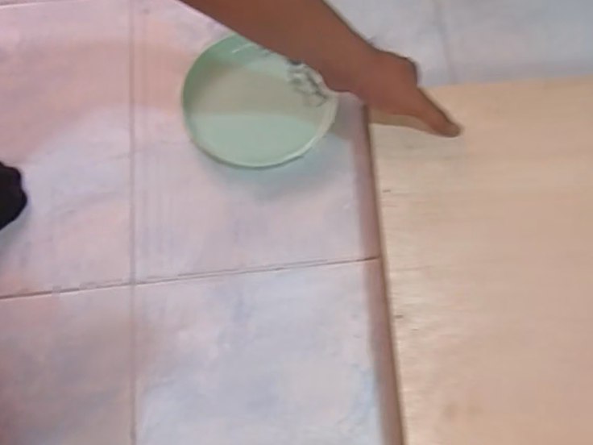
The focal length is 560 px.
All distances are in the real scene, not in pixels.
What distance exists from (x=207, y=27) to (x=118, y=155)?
212 millimetres

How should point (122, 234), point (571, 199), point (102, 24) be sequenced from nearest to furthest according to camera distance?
1. point (571, 199)
2. point (122, 234)
3. point (102, 24)

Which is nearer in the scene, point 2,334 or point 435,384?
point 435,384

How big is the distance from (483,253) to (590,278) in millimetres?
100

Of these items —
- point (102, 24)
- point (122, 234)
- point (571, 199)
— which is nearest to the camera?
point (571, 199)

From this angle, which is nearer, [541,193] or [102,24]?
[541,193]

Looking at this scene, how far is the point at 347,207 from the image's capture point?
24.96 inches

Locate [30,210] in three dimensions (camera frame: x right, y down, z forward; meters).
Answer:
(-0.303, -0.014, 0.641)

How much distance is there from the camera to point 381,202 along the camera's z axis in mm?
563

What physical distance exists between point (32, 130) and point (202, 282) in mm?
284

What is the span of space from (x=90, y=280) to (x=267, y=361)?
0.213 meters

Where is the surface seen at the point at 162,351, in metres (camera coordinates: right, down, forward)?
(-0.139, 0.134, 0.583)

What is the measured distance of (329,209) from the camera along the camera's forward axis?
630mm

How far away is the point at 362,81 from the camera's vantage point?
533 millimetres

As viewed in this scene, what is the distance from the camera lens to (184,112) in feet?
2.185

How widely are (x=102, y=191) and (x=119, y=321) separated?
0.155m

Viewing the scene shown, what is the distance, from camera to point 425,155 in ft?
1.886

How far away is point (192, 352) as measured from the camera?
58.0cm

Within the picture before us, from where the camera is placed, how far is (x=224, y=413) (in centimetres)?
55.4

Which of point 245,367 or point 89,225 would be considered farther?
point 89,225

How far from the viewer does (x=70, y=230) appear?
0.632 m

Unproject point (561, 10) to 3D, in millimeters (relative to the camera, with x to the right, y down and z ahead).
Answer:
(326, -260, 691)

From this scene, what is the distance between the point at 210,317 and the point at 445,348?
0.785 ft
